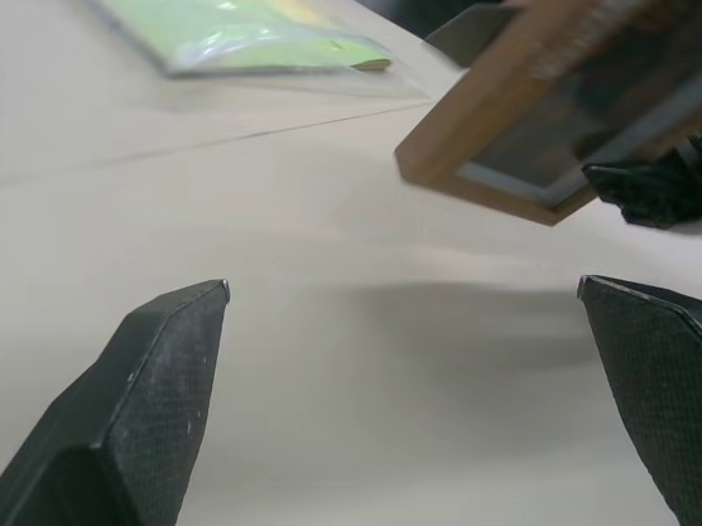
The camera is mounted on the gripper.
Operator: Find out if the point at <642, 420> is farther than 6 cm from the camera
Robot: yes
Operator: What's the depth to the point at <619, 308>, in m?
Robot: 0.087 m
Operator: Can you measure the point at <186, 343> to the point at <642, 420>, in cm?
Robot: 7.4 cm
